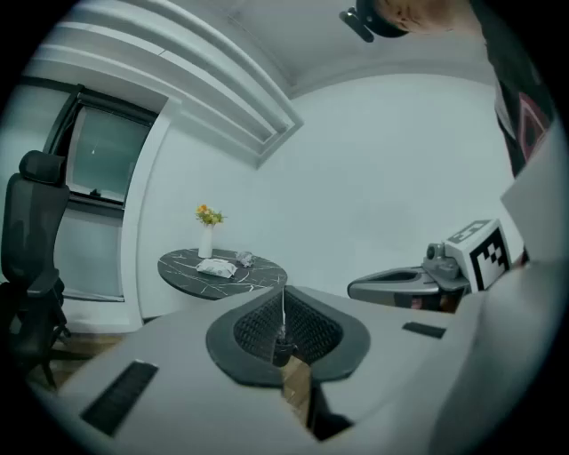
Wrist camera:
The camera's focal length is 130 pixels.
For this image, determine the depth of the point seen at (216, 267). (Unit: centimetres) Somewhere near 61.5 centimeters.
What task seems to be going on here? Someone seems to be using hand-held grippers, perhaps to handle the items on a round table.
in the picture how much farther away the spot at (236, 244) is than the spot at (364, 205)
(Unit: centimetres) It's 58.3 centimeters deeper.
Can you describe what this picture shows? A fisheye view from a gripper shows a white room with a dark round table holding a vase of flowers and small pale items, a black chair by a window, and part of a person and another device on the right.
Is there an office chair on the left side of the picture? Yes, there is.
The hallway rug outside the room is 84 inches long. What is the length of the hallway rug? 84 inches
What depth would a depth sensor at the camera report for the spot at (241, 274) in centimetres? About 71.6 centimeters from the camera.
